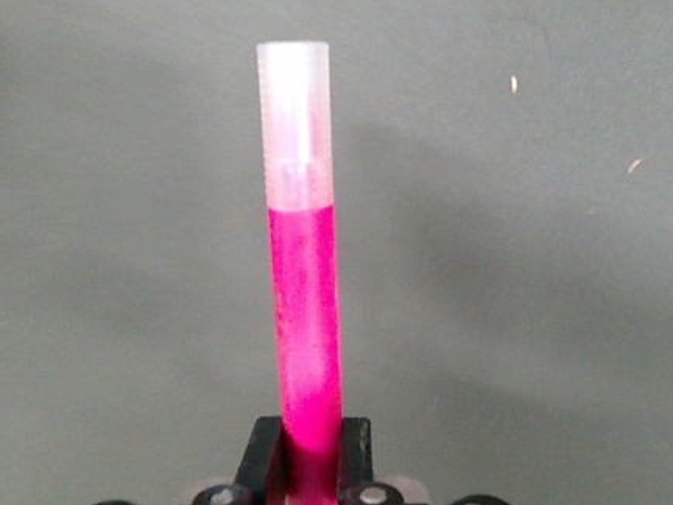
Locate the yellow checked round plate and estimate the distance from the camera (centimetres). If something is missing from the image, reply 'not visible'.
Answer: not visible
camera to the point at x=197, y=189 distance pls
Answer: 25.2 cm
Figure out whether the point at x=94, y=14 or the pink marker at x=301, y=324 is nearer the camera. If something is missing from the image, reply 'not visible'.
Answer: the pink marker at x=301, y=324
